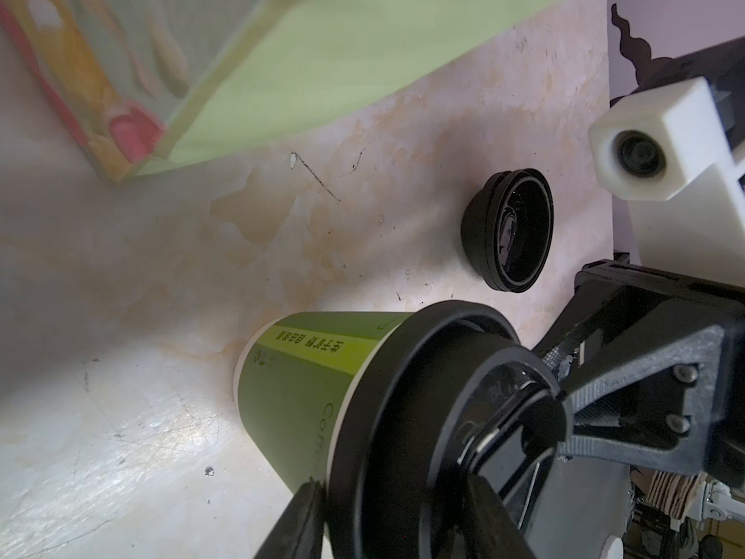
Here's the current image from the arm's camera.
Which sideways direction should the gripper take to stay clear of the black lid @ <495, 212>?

left

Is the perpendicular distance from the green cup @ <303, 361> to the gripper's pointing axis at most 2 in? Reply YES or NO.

YES

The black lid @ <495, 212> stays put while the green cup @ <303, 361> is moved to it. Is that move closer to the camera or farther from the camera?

farther

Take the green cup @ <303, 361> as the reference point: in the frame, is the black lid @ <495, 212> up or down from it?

up

